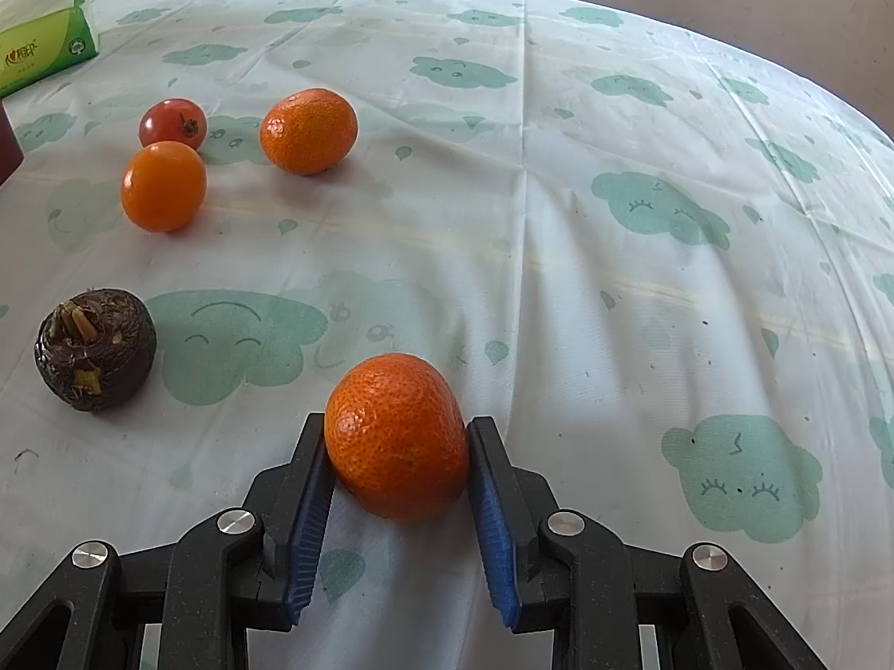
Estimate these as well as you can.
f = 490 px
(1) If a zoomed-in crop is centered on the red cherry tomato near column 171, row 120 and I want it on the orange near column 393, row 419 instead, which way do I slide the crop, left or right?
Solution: right
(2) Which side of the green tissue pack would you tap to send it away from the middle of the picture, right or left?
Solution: right
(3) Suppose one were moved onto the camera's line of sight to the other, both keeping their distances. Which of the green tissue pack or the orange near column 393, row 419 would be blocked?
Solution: the green tissue pack
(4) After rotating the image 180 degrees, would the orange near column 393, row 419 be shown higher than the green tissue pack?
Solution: yes
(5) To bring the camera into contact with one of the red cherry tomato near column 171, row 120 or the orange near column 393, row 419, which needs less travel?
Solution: the orange
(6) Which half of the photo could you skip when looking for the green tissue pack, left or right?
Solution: right
